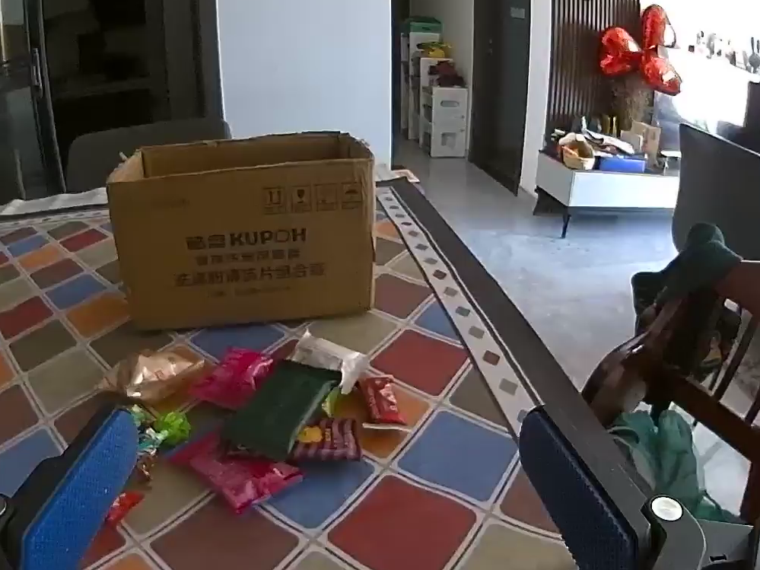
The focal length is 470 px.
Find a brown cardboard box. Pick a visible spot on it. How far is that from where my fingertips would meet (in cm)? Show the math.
Where the fingertips would meet: at (332, 397), depth ~ 12.9 cm
Brown cardboard box: at (243, 229), depth ~ 39.1 cm
Ahead = object depth - fingertip depth = 39.1 - 12.9 = 26.2 cm
Right of the fingertips ~ -7.2 cm
Down from the fingertips ~ -6.9 cm
Straight-line distance = sqrt(ahead**2 + right**2 + down**2) = sqrt(26.2**2 + (-7.2)**2 + (-6.9)**2) = 28.0 cm
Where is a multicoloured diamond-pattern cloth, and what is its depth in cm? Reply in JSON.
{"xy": [2, 326], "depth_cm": 43.8}
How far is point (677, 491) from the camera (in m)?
0.363
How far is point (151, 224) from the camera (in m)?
0.376
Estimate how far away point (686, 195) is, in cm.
108.5
